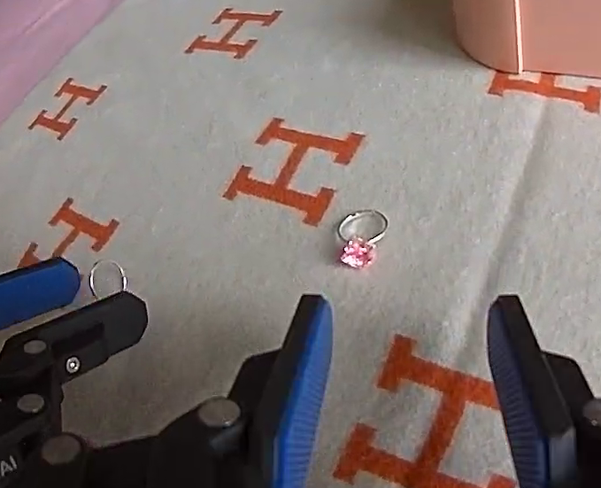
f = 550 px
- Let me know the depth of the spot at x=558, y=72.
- 7.5 inches
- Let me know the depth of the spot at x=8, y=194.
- 10.5 inches
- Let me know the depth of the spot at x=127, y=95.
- 11.1 inches
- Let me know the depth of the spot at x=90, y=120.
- 11.0 inches
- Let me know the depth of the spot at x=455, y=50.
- 8.6 inches
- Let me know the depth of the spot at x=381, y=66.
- 8.9 inches
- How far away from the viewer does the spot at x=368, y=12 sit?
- 10.0 inches
